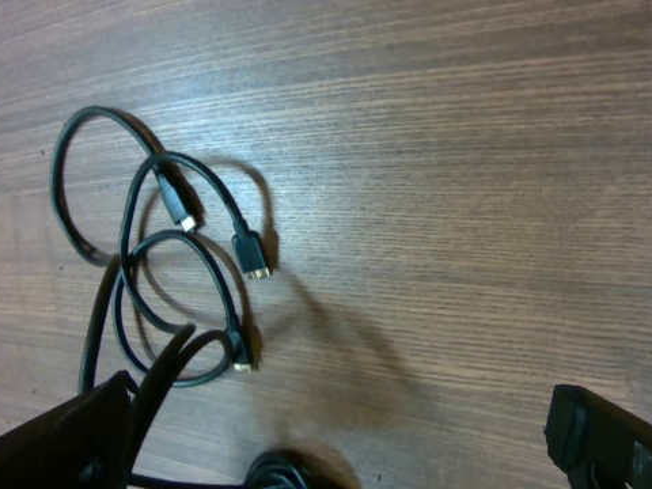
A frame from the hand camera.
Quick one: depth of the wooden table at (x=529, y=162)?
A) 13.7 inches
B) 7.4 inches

B

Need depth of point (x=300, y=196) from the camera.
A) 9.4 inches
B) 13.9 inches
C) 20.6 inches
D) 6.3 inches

A

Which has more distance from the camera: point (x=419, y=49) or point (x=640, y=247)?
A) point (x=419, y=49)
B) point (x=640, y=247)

A

